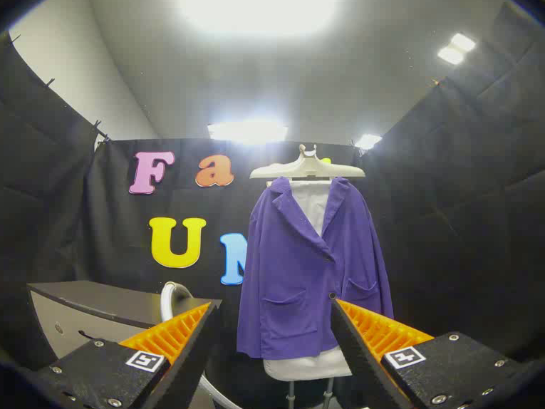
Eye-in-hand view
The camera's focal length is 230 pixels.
Which is at less depth: pixel <92, 317> or pixel <117, 89>? Pixel <92, 317>
Which is farther out, pixel <263, 93> or pixel <251, 261>? Pixel <263, 93>
In this photo, does pixel <83, 206> lie less than 430 mm from the point the shot was taken from? Nope
Could you check which is nearer to the camera, pixel <437, 137> or pixel <249, 188>? Pixel <437, 137>
